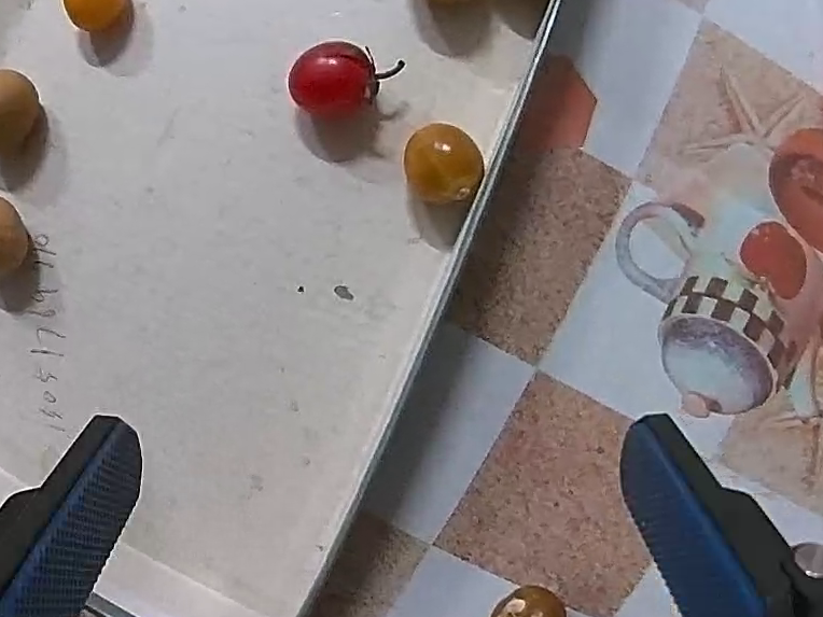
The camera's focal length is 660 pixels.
> Planning a pinch grasp on the red tomato at [331, 82]: how wide is it (inches)?
1.0 inches
